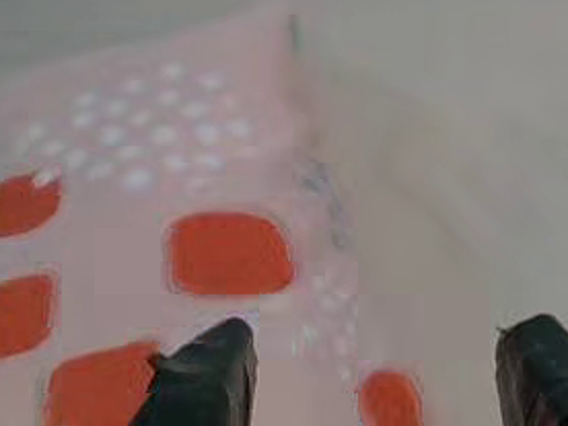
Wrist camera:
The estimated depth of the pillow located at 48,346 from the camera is 14 in.
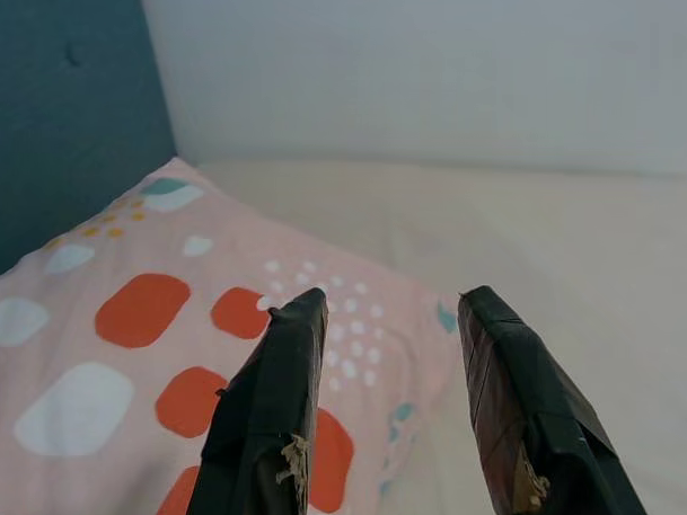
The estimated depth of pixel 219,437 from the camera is 3 in.
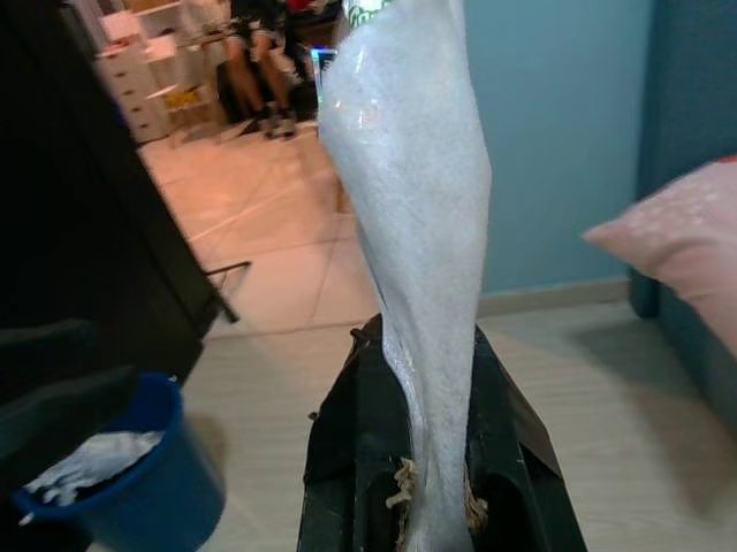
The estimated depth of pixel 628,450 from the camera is 34 in.
